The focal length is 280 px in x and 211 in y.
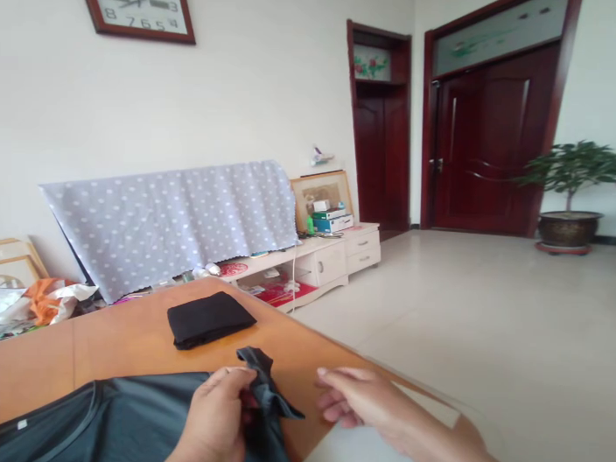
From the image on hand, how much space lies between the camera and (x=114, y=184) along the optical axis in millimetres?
1117

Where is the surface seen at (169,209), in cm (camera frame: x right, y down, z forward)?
(-69.7, -15.0, 130.5)

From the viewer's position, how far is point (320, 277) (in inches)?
79.46

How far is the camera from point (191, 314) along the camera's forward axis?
1.965ft

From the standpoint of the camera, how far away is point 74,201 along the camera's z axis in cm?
101.1

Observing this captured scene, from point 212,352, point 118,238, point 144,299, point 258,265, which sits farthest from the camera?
point 258,265

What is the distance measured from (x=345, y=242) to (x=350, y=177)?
937 mm

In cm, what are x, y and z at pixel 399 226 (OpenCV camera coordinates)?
(111.6, -7.6, 399.8)

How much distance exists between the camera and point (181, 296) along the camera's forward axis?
790 mm

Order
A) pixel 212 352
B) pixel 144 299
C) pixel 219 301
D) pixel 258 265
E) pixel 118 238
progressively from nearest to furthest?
pixel 212 352, pixel 219 301, pixel 144 299, pixel 118 238, pixel 258 265

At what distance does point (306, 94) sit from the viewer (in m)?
1.969

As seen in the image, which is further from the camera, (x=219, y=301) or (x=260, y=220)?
(x=260, y=220)

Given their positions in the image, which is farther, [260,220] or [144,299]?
[260,220]

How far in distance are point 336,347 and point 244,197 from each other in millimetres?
1270

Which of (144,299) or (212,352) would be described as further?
(144,299)

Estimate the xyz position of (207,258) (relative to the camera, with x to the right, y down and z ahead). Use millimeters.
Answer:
(-580, 214, 1522)

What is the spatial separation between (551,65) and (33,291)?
3.621 metres

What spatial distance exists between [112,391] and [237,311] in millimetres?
301

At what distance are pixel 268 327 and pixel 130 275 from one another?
3.383 feet

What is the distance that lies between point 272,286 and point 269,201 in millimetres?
788

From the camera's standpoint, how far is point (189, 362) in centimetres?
48.6

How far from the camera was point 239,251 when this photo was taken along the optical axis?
1.667 meters

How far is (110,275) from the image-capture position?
116.7 cm
